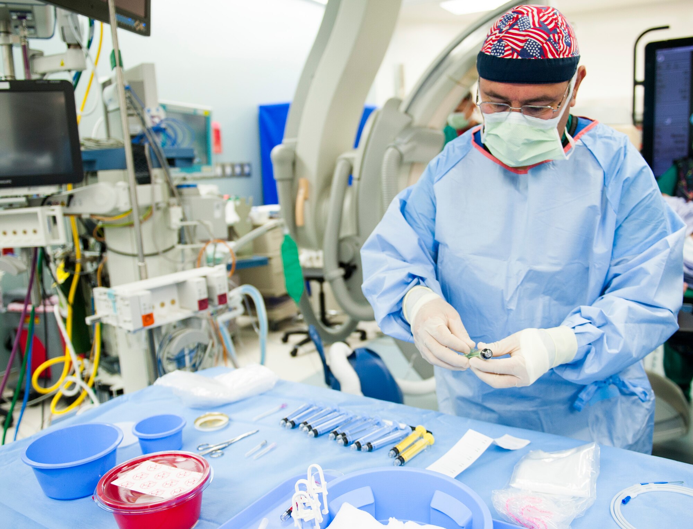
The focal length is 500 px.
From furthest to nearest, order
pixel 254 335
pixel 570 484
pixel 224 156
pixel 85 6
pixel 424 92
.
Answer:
pixel 224 156, pixel 254 335, pixel 424 92, pixel 85 6, pixel 570 484

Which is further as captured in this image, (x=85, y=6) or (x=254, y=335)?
(x=254, y=335)

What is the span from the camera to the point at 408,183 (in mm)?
2605

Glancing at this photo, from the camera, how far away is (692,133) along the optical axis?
2.38 metres

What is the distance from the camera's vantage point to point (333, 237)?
8.36ft

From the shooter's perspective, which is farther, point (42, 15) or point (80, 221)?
point (80, 221)

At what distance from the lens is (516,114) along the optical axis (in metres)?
1.11

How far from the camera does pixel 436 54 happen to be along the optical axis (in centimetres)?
728

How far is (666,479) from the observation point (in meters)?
0.87

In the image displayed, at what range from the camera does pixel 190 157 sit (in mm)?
2654

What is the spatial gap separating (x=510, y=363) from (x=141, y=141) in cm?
210

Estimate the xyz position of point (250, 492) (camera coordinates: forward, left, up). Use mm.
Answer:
(901, 172, -409)

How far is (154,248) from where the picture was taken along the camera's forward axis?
248 cm

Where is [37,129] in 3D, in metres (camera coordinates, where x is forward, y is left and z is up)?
(1.88, 1.16, 0.50)

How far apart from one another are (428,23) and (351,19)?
550 cm

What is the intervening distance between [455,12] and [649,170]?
6530 mm

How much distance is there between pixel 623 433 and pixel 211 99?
492cm

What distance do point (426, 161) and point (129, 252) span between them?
1.53 meters

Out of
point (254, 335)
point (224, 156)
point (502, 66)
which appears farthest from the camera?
point (224, 156)

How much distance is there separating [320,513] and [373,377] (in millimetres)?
1012

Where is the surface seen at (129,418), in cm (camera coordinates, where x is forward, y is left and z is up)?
(122, 53, -37)

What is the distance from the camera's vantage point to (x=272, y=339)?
4164 millimetres

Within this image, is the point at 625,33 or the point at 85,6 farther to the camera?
the point at 625,33
